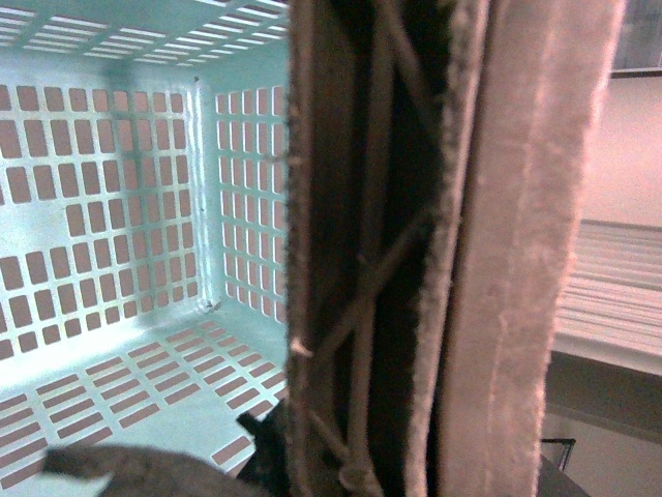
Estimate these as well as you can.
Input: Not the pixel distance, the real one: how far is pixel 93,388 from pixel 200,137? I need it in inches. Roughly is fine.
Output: Somewhere around 8 inches.
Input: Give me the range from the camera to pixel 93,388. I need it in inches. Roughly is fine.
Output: I'd say 11 inches.
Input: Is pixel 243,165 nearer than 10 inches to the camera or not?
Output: no
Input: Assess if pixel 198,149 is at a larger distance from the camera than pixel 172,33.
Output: yes
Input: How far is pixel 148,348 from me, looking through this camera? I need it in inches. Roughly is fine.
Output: Its depth is about 13 inches.
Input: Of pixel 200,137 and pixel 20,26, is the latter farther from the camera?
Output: no
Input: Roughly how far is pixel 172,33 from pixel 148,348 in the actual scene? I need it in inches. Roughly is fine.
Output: Somewhere around 9 inches.
